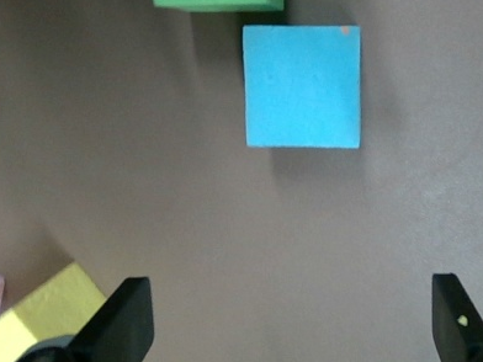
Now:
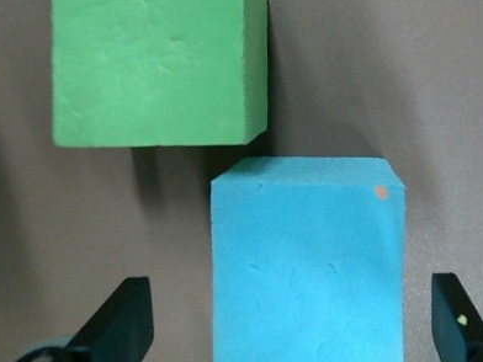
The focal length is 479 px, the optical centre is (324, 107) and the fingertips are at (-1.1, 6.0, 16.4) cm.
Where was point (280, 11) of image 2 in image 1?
out of view
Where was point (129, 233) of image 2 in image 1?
[190, 79]
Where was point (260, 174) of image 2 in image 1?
[274, 25]
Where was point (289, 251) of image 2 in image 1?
[291, 69]
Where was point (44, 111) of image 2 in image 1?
out of view
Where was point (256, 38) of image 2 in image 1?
out of view
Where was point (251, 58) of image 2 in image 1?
out of view
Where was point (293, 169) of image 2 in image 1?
[297, 27]
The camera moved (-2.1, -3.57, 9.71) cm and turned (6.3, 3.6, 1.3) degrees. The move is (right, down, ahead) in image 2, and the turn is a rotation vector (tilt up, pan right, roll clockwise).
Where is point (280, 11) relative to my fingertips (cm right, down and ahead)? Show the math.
In image 1: out of view, so can't triangulate
Estimated depth ≈ 19.7 cm
Right of the camera = (x − centre x) × depth ÷ focal length = (280 − 324) × 19.7 ÷ 479 = -1.8 cm
Down from the camera = (y − centre y) × depth ÷ focal length = (11 − 107) × 19.7 ÷ 479 = -3.9 cm
From the fingertips = (right, down, depth) − fingertips = (-1.8, -3.9, 19.7) − (-1.1, 6.0, 16.4) = (-0.7, -9.9, 3.3) cm
Between the fingers? no
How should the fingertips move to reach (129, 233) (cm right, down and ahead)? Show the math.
In image 1: (190, 79)
Lens distortion: small
With the camera's turn undone = (190, 79) rotated by (-6.3, -3.6, -1.3) degrees = (157, 135)
Shift in y = 135 − 233 = -98 px
Pixels from centre = 135 − 107 = 28 px
Depth = (focal length × move down − pixels from centre × move ahead) ÷ shift = (479 × (-3.57) − 28 × 9.71) ÷ (-98) = (-1710.03 − 271.88) ÷ (-98) = -1981.91 ÷ (-98) = 20.2 cm
Right of the camera = (x − centre x) × depth ÷ focal length = (129 − 324) × 20.2 ÷ 479 = -8.2 cm
Down from the camera = (y − centre y) × depth ÷ focal length = (233 − 107) × 20.2 ÷ 479 = 5.3 cm
From the fingertips = (right, down, depth) − fingertips = (-8.2, 5.3, 20.2) − (-1.1, 6.0, 16.4) = (-7.1, -0.7, 3.8) cm
Between the fingers? no
